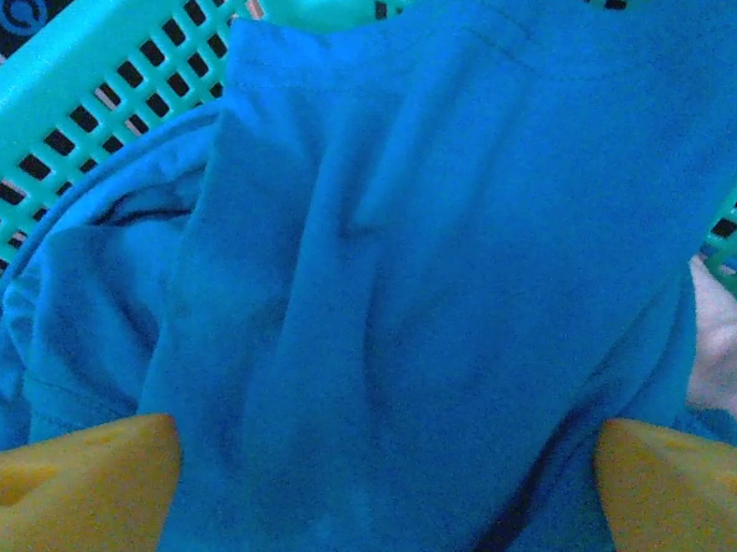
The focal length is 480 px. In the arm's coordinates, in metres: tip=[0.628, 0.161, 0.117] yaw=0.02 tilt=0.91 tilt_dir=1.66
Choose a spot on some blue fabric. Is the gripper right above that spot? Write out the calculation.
Blue fabric: at (391, 272)
Going straight down, the gripper lands at: (386, 444)
Gap right in the image: about 0.002 m
Gap up in the image: about 0.035 m
Image right, in the arm's axes = (cos(yaw), sin(yaw)) = (cos(0.02), sin(0.02)) = (1.000, 0.020)
Image up, in the arm's axes = (-sin(yaw), cos(yaw)) = (-0.020, 1.000)
Move = gap right * image right + gap up * image up = 0.002 * (1.000, 0.020) + 0.035 * (-0.020, 1.000) = (0.001, 0.035) m
New position = tip + move = (0.628, 0.161) + (0.001, 0.035) = (0.629, 0.196) m
Length of the move = sqrt(0.001^2 + 0.035^2) = 0.035 m
Lined up (within 0.02 m)? 0.035 >= 0.02, so no
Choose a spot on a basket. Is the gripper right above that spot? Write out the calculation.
Basket: at (128, 56)
Going straight down, the gripper lands at: (386, 444)
Gap right in the image: about -0.087 m
Gap up in the image: about 0.121 m
Image right, in the arm's axes = (cos(yaw), sin(yaw)) = (cos(0.02), sin(0.02)) = (1.000, 0.020)
Image up, in the arm's axes = (-sin(yaw), cos(yaw)) = (-0.020, 1.000)
Move = gap right * image right + gap up * image up = -0.087 * (1.000, 0.020) + 0.121 * (-0.020, 1.000) = (-0.089, 0.119) m
New position = tip + move = (0.628, 0.161) + (-0.089, 0.119) = (0.539, 0.280) m
Length of the move = sqrt((-0.089)^2 + 0.119^2) = 0.149 m
Lined up (within 0.02 m)? 0.149 >= 0.02, so no
